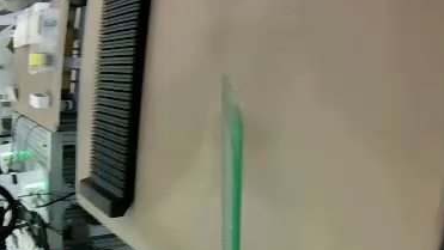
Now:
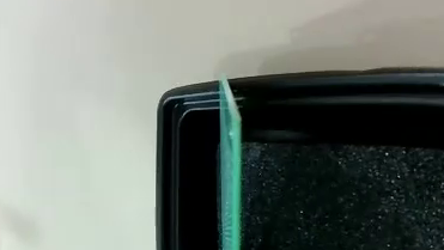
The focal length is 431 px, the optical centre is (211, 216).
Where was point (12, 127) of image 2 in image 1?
[265, 50]
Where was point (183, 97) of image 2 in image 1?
out of view
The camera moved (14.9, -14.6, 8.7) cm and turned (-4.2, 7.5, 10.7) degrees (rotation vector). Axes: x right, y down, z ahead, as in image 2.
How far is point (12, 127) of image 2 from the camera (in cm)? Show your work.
Same point in image 1: (265, 50)
Lens distortion: too large to triangulate
Estimated depth ≈ 37.0 cm
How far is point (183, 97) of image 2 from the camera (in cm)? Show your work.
Same point in image 1: out of view, so can't triangulate
Estimated depth ≈ 16.2 cm
